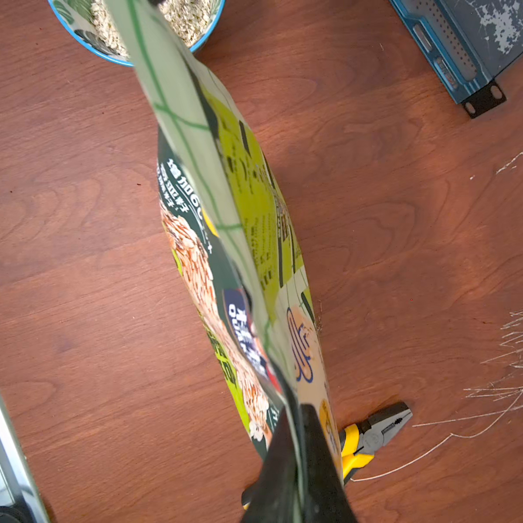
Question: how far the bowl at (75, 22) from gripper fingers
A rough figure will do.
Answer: about 28 cm

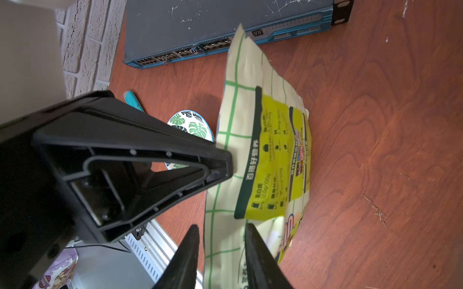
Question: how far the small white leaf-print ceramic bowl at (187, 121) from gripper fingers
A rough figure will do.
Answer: about 25 cm

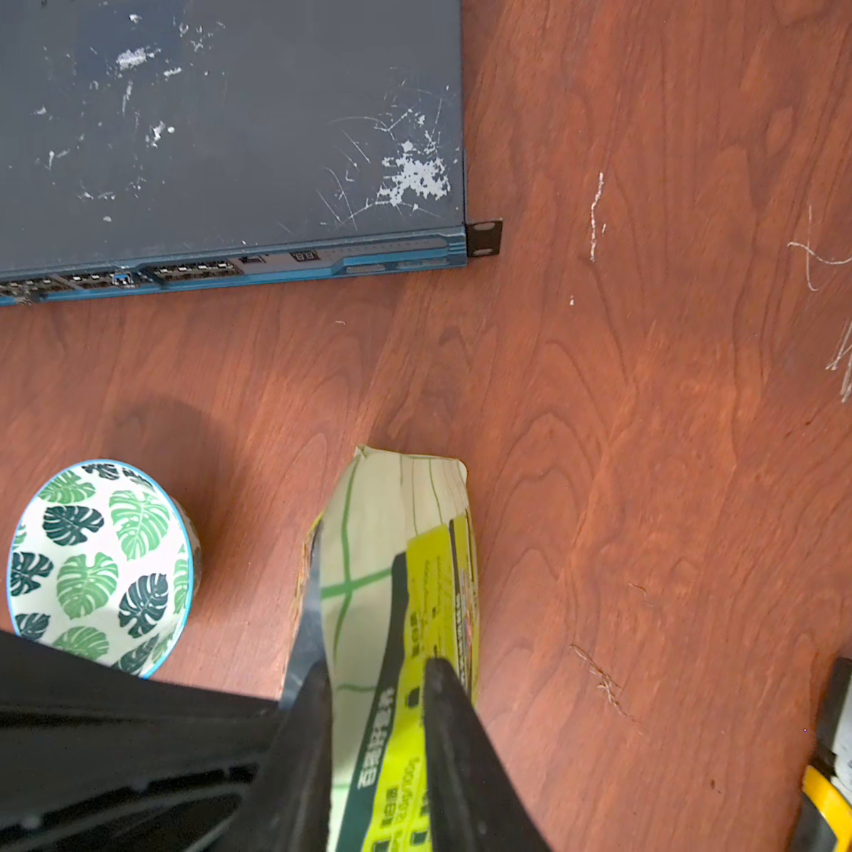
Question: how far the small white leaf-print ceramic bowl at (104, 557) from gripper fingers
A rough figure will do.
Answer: about 30 cm

